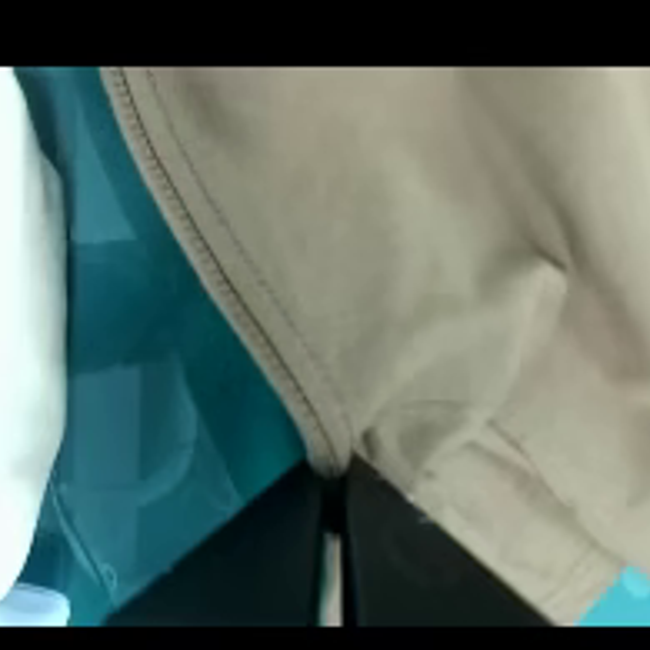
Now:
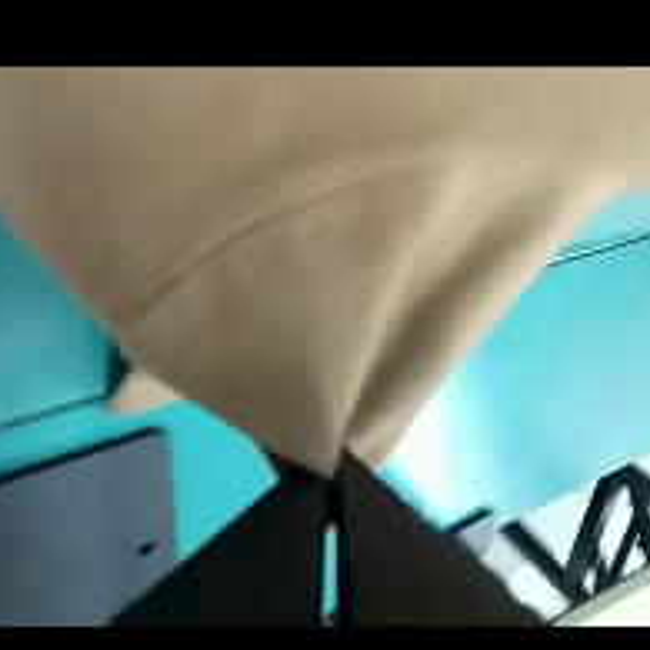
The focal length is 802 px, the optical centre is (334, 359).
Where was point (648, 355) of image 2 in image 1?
out of view
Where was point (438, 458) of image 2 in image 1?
out of view
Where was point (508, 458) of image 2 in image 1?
out of view
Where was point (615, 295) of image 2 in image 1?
out of view
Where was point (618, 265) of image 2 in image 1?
out of view
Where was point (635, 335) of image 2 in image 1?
out of view
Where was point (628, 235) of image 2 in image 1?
out of view
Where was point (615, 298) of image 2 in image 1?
out of view
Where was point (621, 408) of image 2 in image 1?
out of view
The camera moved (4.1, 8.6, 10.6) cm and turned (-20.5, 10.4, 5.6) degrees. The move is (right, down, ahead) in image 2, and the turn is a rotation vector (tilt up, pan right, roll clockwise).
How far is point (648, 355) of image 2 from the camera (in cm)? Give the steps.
Same point in image 1: out of view, so can't triangulate
Depth ≈ 48.0 cm
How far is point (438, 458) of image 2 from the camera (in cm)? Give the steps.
Same point in image 1: out of view, so can't triangulate
Depth ≈ 41.4 cm
